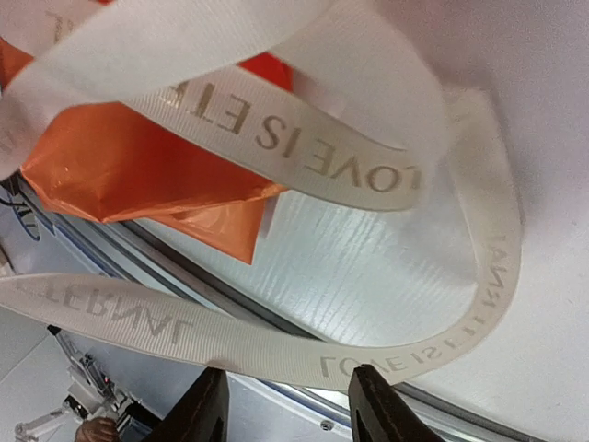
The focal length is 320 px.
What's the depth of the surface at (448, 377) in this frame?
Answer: roughly 0.169 metres
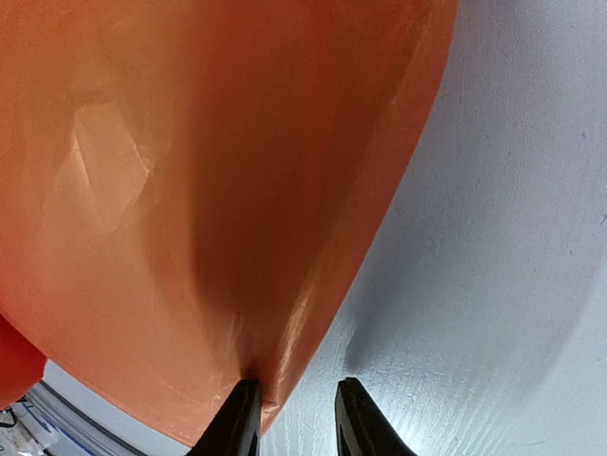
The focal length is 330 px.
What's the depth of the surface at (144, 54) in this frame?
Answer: roughly 0.071 metres
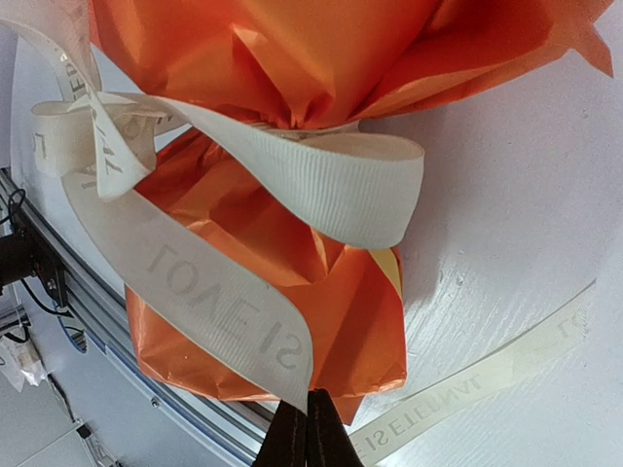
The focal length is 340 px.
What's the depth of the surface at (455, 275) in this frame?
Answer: roughly 0.140 metres
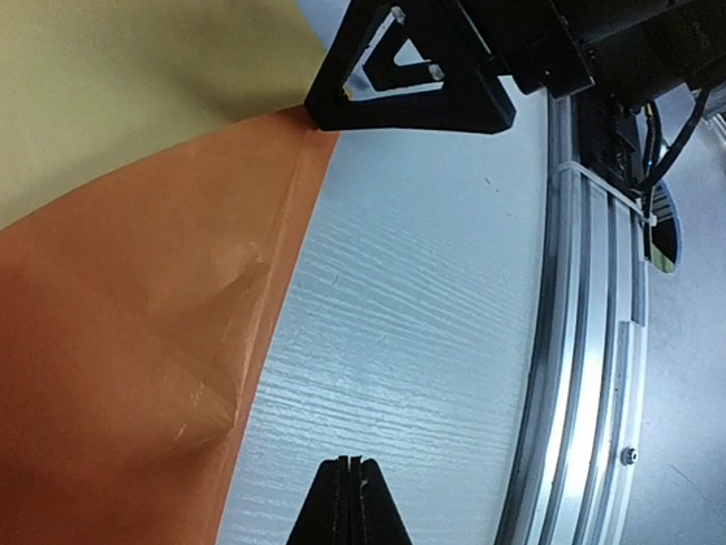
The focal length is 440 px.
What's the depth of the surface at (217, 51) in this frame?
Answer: roughly 0.180 metres
